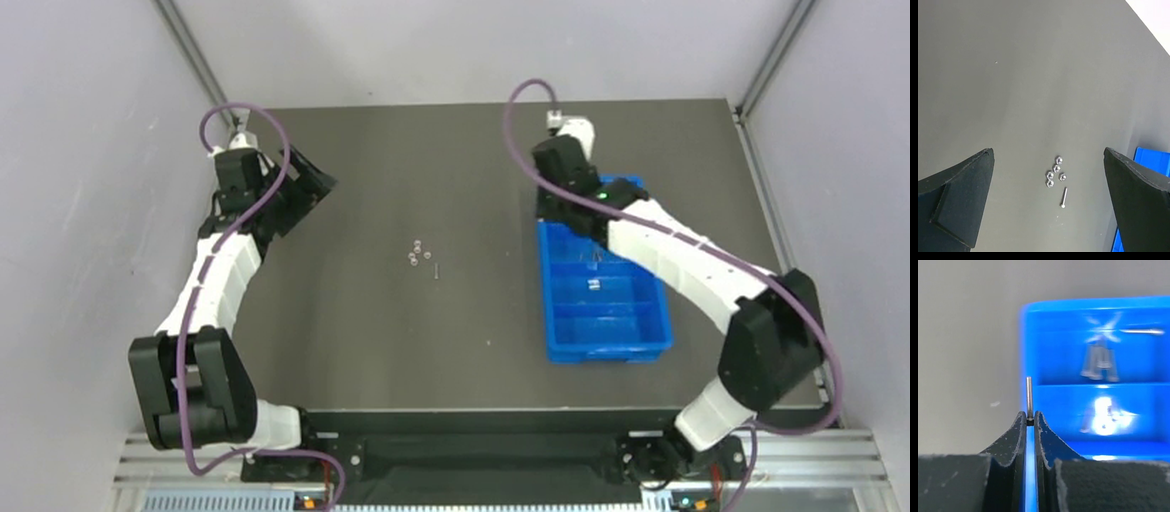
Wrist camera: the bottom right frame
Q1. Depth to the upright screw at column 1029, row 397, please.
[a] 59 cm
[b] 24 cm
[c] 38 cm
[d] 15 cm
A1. [d] 15 cm

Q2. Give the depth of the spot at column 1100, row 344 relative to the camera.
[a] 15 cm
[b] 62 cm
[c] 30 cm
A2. [c] 30 cm

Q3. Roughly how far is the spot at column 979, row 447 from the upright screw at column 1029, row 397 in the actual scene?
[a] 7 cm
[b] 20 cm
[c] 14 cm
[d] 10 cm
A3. [b] 20 cm

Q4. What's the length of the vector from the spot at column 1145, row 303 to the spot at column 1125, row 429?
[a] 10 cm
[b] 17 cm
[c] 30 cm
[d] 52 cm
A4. [b] 17 cm

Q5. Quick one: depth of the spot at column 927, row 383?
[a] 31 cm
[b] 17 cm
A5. [a] 31 cm

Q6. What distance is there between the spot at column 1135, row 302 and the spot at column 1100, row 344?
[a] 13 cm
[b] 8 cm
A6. [b] 8 cm

